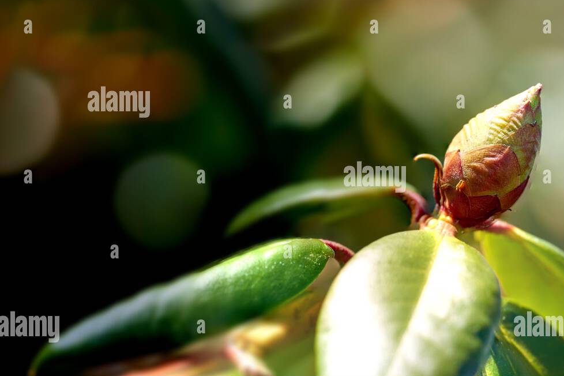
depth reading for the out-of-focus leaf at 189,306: 17.7 cm
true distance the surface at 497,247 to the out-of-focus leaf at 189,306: 9.4 cm
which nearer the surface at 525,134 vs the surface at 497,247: the surface at 525,134
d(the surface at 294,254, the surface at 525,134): 5.7 cm
